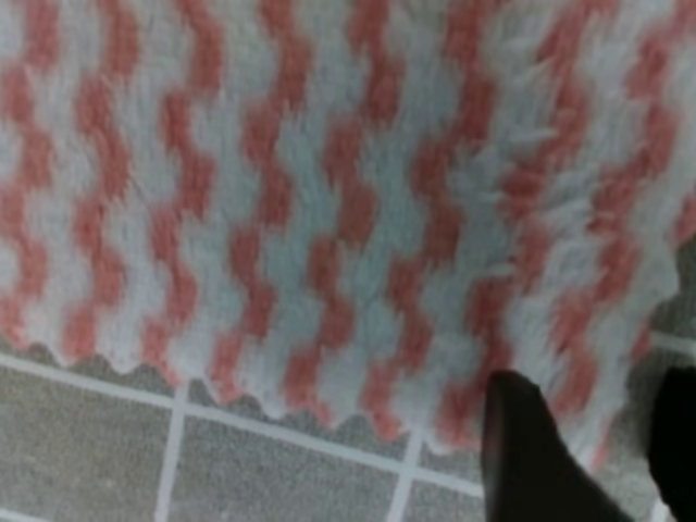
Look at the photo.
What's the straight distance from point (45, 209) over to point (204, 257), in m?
That's roughly 0.032 m.

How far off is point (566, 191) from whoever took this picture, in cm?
11.1 cm, roughly.

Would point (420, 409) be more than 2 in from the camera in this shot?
yep

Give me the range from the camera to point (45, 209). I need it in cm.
About 12.6 cm.

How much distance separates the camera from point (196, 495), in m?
The camera is 0.144 m from point (196, 495).

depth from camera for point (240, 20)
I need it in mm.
110 mm from the camera.

